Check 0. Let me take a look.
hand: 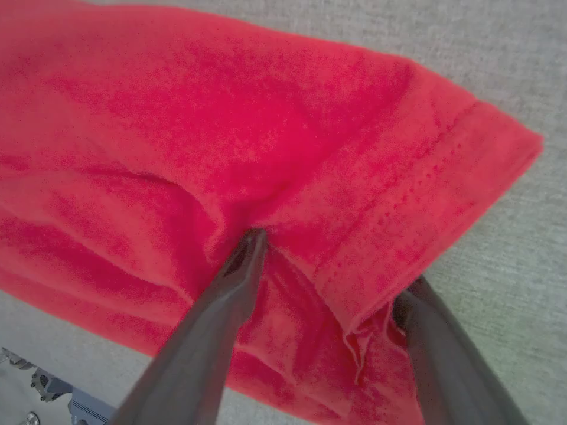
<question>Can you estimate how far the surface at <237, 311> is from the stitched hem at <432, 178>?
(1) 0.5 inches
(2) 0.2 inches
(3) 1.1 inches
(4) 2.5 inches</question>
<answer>4</answer>
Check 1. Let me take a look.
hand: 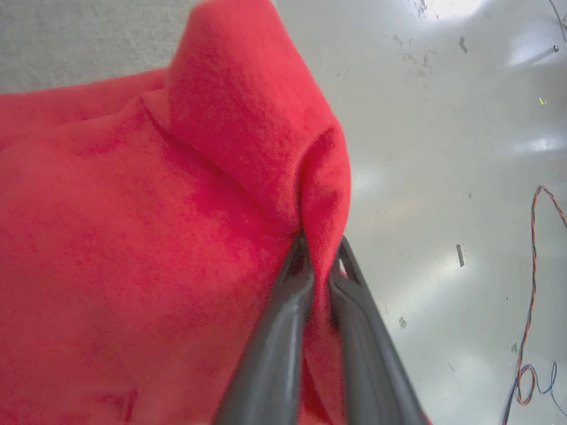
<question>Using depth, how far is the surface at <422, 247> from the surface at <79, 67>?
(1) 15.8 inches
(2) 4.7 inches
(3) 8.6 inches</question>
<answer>1</answer>
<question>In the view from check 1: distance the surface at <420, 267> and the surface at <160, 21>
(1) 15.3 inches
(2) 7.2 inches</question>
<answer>1</answer>
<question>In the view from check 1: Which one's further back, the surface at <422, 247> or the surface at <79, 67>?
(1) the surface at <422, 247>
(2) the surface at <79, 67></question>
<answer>1</answer>
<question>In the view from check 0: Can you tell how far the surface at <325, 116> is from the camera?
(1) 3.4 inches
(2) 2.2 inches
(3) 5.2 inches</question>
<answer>1</answer>
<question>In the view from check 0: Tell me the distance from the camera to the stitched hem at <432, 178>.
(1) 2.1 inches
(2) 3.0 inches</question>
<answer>2</answer>
